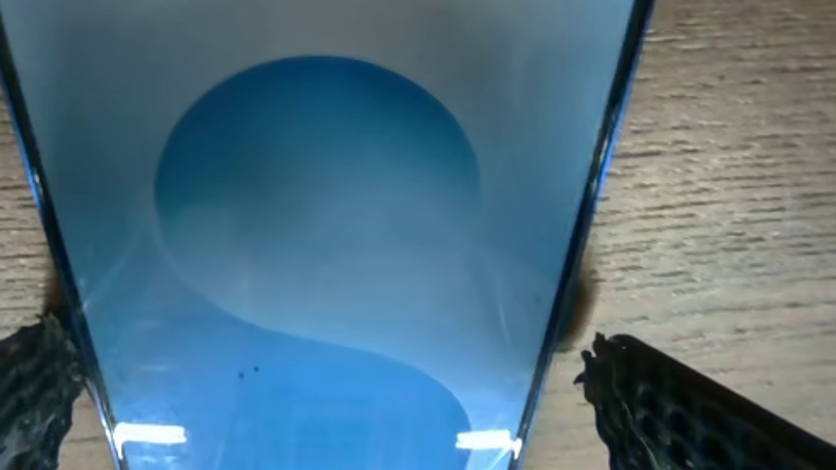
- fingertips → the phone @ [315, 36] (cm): 5.6
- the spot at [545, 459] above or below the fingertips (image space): below
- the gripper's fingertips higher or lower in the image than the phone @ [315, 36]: lower
